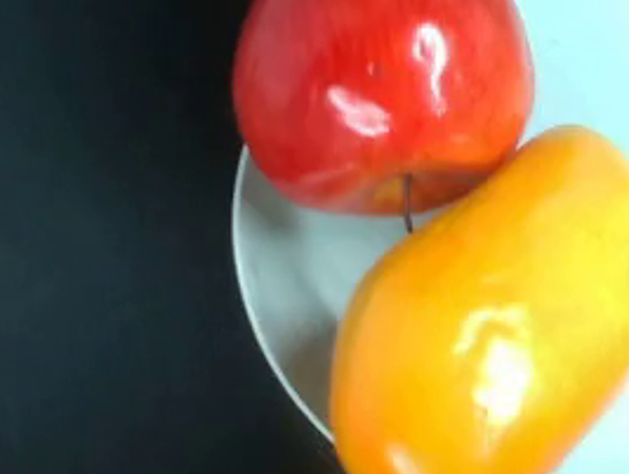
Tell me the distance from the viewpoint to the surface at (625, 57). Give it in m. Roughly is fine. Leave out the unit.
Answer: 0.42
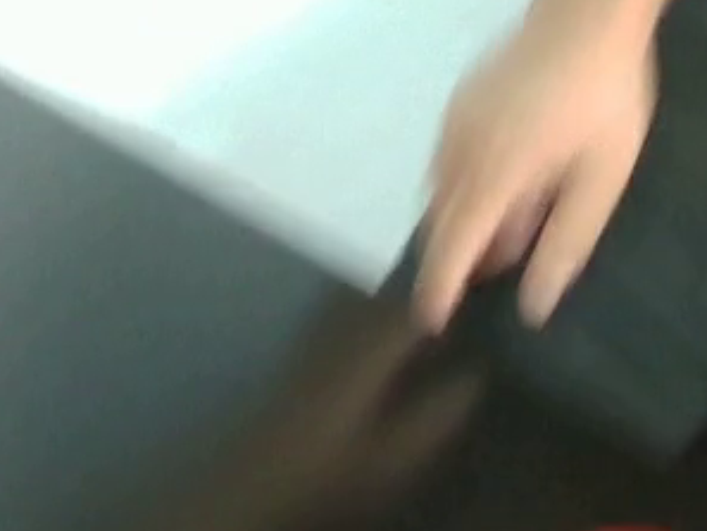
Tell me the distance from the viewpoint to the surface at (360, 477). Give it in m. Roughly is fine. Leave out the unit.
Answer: 0.45
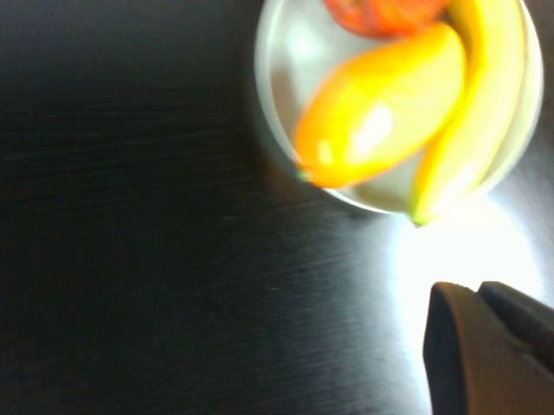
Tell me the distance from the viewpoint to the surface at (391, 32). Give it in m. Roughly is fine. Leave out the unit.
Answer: 0.30
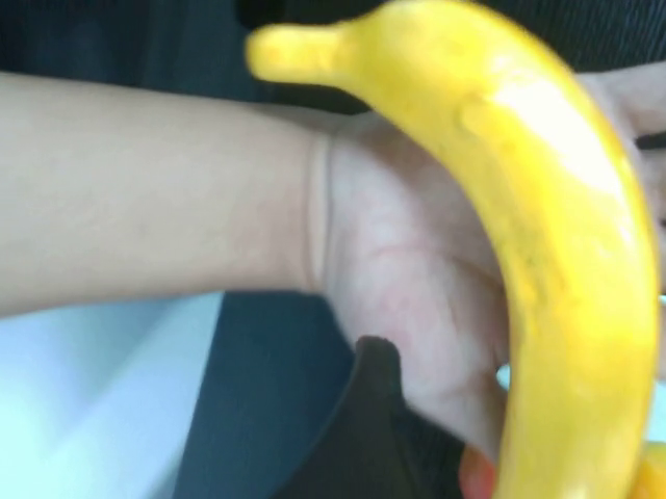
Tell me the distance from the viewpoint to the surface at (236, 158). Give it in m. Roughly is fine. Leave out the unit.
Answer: 0.21
